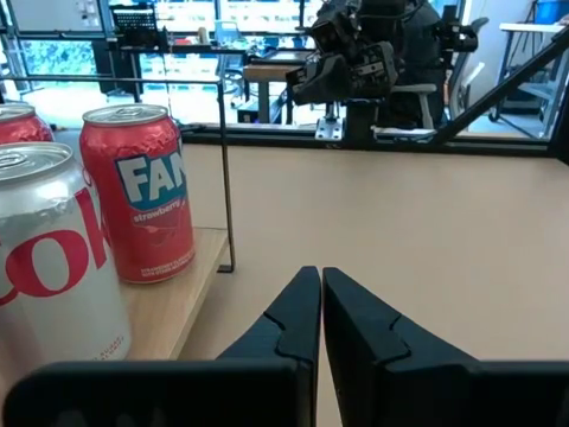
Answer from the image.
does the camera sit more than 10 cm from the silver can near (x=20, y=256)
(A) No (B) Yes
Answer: (B) Yes
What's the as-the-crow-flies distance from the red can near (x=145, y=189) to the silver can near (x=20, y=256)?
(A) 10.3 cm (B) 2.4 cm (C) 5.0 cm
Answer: (A) 10.3 cm
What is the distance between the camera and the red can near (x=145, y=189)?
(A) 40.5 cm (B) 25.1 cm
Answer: (B) 25.1 cm
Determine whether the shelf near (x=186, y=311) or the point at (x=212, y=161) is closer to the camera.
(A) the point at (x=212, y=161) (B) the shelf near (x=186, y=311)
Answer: (B) the shelf near (x=186, y=311)
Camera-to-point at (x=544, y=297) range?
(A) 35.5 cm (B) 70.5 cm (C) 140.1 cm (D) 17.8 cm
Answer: (A) 35.5 cm
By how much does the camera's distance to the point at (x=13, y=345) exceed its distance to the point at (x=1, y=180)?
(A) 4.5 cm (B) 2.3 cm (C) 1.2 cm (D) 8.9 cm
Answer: (B) 2.3 cm
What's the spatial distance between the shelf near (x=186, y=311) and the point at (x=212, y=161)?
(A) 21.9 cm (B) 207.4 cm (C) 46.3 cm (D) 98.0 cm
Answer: (C) 46.3 cm
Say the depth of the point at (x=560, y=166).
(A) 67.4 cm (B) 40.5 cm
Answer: (A) 67.4 cm
